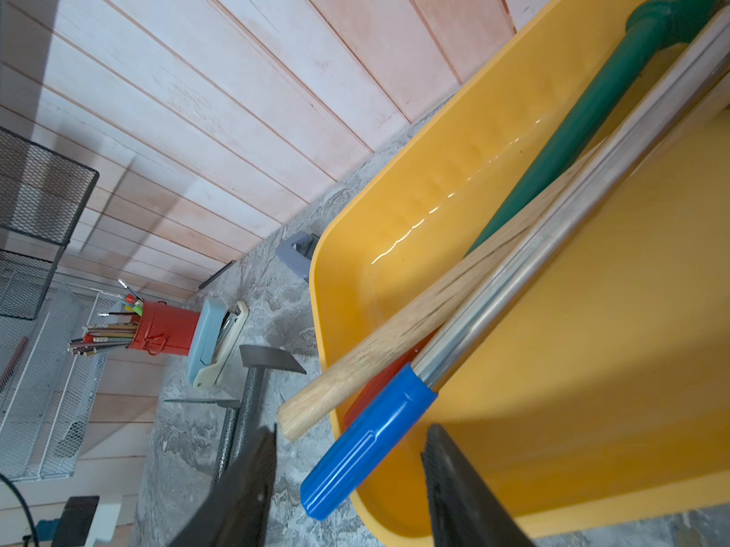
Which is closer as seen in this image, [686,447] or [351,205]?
[686,447]

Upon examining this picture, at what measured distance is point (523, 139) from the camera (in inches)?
10.79

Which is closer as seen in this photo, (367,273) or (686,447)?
(686,447)

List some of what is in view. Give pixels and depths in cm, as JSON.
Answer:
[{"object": "wooden handle", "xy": [404, 326], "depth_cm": 20.0}, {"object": "green handle", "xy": [595, 108], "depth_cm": 21.1}]

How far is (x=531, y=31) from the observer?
0.723ft

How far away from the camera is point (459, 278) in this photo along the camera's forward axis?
0.648 feet

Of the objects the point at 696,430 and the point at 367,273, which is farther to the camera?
the point at 367,273

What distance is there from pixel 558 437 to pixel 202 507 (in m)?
0.21

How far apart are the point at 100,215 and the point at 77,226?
2.52 inches

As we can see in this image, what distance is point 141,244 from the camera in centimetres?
60.2

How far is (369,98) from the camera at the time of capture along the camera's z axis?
0.39 metres

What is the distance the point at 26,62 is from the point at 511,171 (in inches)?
20.73

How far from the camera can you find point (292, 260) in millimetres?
379

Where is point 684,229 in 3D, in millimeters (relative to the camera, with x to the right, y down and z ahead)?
(186, -24, 188)

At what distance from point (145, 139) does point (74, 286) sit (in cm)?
45.8

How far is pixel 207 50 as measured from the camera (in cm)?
32.7

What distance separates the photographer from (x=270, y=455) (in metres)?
0.08

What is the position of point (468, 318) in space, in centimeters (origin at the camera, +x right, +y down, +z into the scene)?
(5.9, 2.4, 17.9)
